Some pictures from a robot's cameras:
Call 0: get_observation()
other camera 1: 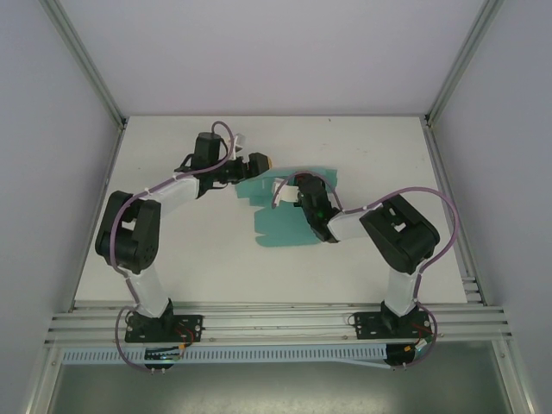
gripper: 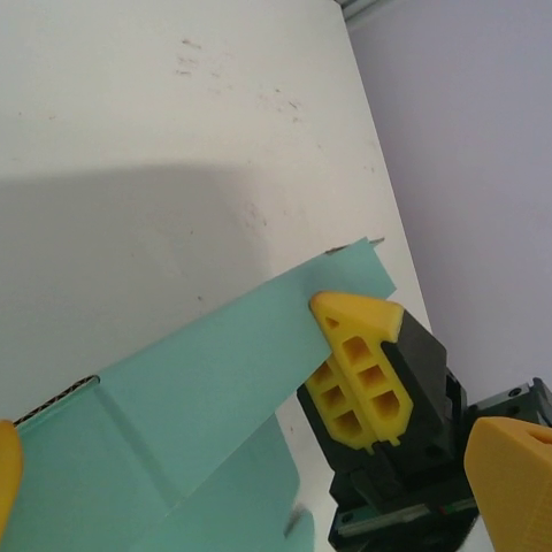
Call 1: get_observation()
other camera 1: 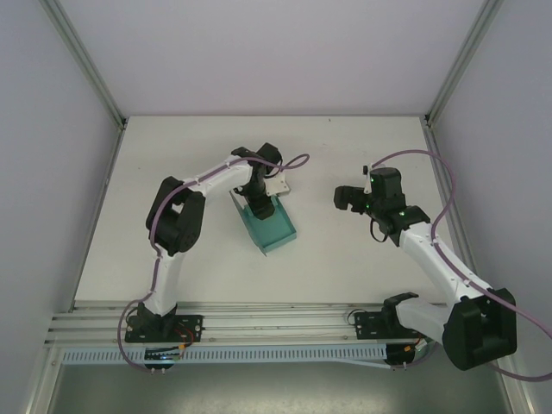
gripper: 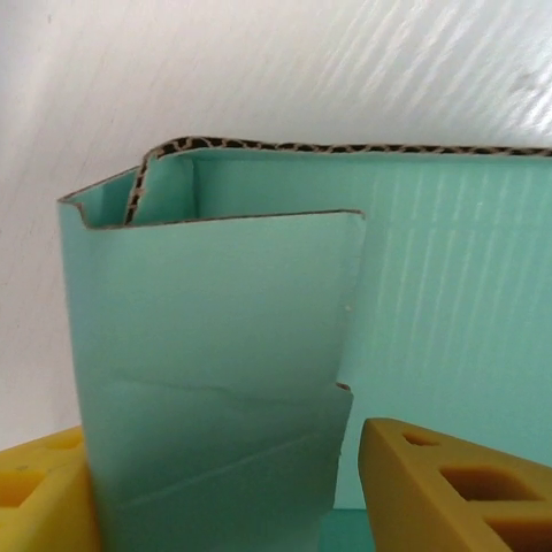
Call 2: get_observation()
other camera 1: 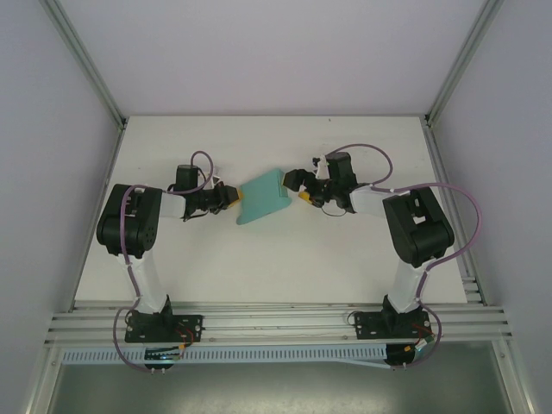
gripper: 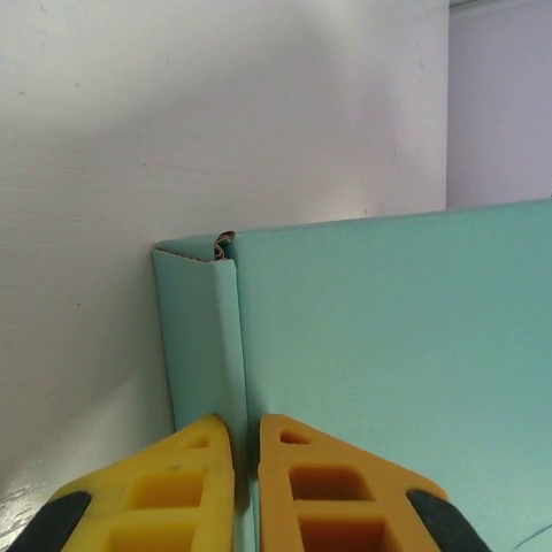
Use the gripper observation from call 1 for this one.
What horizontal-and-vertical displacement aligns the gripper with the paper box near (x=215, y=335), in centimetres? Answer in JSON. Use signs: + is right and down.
{"right_cm": -0.4, "down_cm": -3.6}
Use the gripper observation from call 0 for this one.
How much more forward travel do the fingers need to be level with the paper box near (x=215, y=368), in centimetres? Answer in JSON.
{"result_cm": 4.2}
